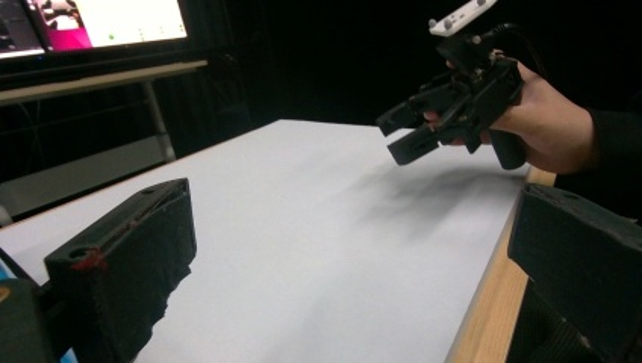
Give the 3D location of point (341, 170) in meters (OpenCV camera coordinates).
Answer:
(0.030, -0.015, 0.451)

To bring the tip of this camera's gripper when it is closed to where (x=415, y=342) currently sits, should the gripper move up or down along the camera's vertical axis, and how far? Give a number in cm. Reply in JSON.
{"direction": "down", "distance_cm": 9.0}

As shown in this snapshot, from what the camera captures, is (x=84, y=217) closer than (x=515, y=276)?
No

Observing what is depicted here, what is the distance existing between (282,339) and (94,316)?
16.6cm

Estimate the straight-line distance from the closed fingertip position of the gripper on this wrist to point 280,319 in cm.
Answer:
14.5

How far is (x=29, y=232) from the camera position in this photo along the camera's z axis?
15.23 inches

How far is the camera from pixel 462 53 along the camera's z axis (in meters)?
0.272

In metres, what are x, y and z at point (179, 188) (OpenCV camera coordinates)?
(-0.038, 0.002, 0.089)

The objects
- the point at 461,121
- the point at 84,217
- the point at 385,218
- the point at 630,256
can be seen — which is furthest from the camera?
the point at 84,217

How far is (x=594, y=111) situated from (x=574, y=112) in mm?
22

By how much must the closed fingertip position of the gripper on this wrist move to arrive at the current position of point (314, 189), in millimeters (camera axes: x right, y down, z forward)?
(-17, 4, 291)

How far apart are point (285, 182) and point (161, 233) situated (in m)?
0.354

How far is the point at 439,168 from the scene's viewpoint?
41.7 centimetres

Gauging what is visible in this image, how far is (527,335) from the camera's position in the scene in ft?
0.634

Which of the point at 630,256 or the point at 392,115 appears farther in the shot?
the point at 392,115

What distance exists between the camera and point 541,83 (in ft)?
0.969

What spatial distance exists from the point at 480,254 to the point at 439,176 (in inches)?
6.11

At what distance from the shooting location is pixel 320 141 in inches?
23.07

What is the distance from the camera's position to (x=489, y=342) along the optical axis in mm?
191

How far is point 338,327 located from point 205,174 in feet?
1.163

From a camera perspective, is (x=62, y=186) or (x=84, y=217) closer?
(x=84, y=217)

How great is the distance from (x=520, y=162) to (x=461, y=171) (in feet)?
0.255

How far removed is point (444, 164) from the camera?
0.428m

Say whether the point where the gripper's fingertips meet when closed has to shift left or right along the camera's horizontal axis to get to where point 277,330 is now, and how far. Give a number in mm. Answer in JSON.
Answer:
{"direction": "left", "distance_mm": 38}

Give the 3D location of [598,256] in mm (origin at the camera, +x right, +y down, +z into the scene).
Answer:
(55, 15, 64)

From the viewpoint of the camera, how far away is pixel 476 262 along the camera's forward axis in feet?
0.826

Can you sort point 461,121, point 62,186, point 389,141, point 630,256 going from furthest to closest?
point 62,186 → point 389,141 → point 461,121 → point 630,256
